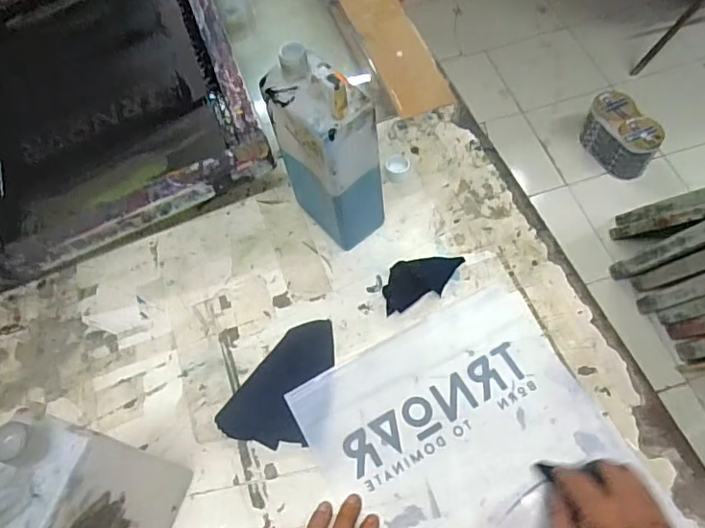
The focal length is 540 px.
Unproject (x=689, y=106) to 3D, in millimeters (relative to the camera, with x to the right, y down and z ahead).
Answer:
(961, -451, 1550)

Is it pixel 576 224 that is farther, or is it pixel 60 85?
pixel 576 224

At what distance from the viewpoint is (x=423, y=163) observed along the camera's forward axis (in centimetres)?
64.7

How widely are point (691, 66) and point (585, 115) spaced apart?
0.361 meters

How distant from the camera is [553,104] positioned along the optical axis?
1621 mm

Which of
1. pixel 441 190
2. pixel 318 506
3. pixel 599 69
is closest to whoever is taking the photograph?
pixel 318 506

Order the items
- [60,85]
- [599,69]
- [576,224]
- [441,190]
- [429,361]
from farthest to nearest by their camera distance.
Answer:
[599,69]
[576,224]
[60,85]
[441,190]
[429,361]

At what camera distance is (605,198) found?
154.5 cm

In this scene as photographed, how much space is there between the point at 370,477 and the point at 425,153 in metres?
0.371

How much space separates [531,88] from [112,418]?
1538 mm

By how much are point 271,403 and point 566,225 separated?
1.167 meters

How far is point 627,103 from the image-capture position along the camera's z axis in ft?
4.615

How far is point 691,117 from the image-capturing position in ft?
5.027

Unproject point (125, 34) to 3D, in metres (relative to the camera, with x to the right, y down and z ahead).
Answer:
(-0.313, -0.317, 0.748)

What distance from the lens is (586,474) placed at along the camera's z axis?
43.1cm

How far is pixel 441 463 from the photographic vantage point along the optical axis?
495 mm

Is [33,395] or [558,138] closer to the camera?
[33,395]

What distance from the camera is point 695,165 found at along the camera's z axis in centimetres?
146.6

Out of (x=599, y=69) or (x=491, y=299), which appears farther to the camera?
(x=599, y=69)

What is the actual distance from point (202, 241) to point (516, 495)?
41.8cm

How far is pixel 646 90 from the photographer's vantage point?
1583 mm

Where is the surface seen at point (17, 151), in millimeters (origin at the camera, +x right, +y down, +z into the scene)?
(-419, -141, 680)

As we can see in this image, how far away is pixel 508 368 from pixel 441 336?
71 millimetres
